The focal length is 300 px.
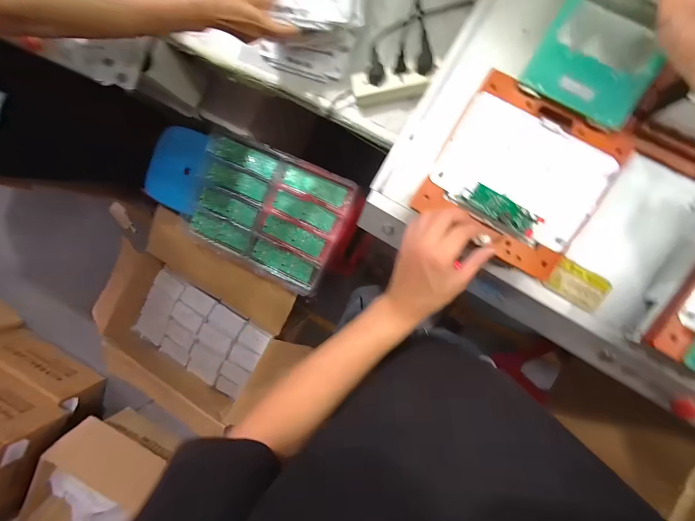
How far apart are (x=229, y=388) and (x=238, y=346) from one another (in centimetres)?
19.5

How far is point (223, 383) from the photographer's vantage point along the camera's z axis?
49.24 inches

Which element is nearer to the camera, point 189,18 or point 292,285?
point 189,18

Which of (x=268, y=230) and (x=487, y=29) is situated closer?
(x=487, y=29)

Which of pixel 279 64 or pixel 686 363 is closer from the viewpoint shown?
pixel 686 363

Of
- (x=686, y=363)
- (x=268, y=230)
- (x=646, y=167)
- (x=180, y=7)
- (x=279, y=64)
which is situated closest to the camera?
(x=686, y=363)

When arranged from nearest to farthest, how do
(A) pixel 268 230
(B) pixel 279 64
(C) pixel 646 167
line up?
(C) pixel 646 167, (B) pixel 279 64, (A) pixel 268 230

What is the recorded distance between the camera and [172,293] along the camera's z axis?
48.69 inches

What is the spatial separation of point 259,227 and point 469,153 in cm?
69.4

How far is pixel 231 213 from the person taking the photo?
0.962 meters

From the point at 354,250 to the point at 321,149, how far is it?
0.423 m

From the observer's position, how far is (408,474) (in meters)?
0.290

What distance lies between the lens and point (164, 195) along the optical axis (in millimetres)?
989

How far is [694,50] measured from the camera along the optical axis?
244mm

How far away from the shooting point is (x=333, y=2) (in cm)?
52.1

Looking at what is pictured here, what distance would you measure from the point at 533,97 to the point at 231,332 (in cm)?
123.3

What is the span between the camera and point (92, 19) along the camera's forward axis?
429 millimetres

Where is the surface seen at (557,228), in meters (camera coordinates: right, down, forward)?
(0.266, -0.040, 0.382)

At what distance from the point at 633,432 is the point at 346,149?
1.015 m

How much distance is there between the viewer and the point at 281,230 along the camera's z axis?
0.944 metres

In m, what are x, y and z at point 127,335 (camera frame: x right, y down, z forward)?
(-0.929, 0.319, 1.277)

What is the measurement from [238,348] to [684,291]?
1230 millimetres

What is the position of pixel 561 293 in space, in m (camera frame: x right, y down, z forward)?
(0.311, 0.047, 0.439)
